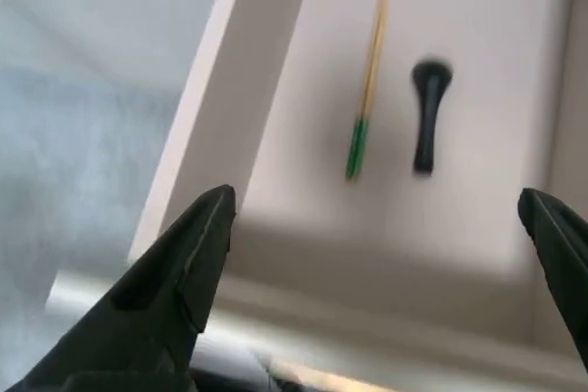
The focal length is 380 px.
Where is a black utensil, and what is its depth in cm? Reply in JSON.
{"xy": [431, 71], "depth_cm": 44.2}
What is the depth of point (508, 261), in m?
0.40
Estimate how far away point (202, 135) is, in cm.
31.5
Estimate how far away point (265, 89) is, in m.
0.42
